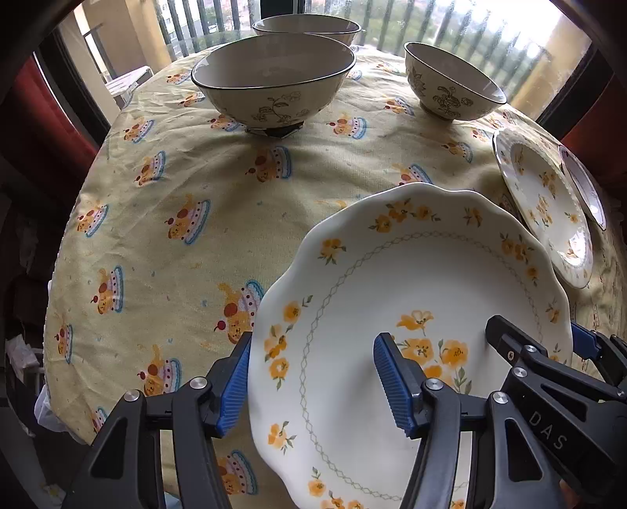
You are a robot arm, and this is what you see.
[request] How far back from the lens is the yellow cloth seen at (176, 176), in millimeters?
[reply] roughly 169 millimeters
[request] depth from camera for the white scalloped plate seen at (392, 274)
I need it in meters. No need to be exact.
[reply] roughly 0.14 meters
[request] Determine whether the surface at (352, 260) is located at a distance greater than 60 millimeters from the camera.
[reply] yep
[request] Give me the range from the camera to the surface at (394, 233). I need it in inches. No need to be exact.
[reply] roughly 5 inches
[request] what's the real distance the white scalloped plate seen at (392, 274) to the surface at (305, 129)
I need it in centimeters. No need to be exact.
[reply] roughly 15 centimeters
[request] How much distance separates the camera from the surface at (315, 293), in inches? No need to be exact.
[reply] roughly 5 inches
